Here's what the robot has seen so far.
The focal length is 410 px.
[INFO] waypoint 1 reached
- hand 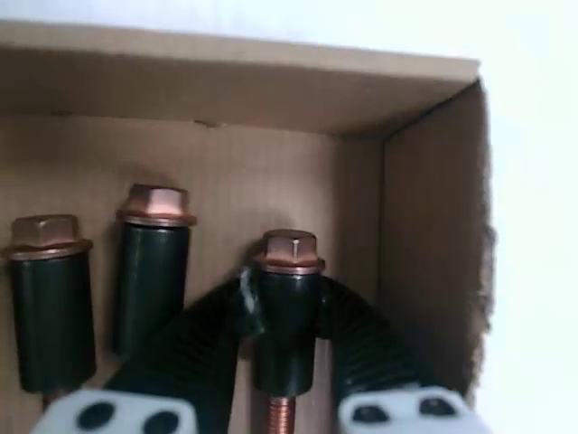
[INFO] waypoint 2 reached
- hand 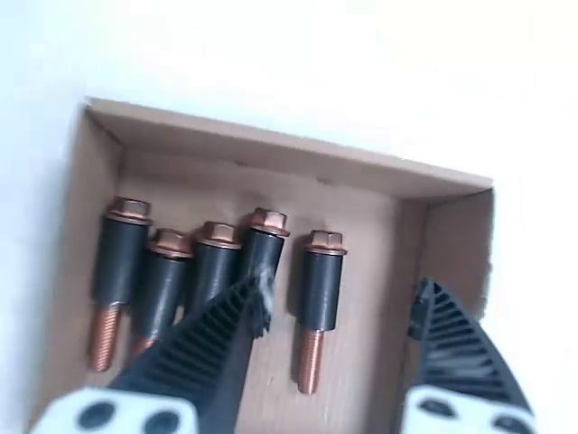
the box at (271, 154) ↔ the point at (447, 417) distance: 10 centimeters
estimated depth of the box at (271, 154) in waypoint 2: 15 centimeters
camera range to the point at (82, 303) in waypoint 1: 11 centimeters
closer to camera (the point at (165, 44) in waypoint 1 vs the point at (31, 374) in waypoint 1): the point at (165, 44) in waypoint 1
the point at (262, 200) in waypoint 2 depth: 18 centimeters
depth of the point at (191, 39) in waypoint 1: 8 centimeters
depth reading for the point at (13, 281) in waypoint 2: 17 centimeters
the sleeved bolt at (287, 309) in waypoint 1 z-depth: 11 centimeters
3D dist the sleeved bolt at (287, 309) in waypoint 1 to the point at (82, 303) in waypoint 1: 6 centimeters
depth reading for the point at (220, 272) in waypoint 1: 13 centimeters
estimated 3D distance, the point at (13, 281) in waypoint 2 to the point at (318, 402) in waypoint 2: 14 centimeters
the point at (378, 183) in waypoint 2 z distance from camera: 17 centimeters
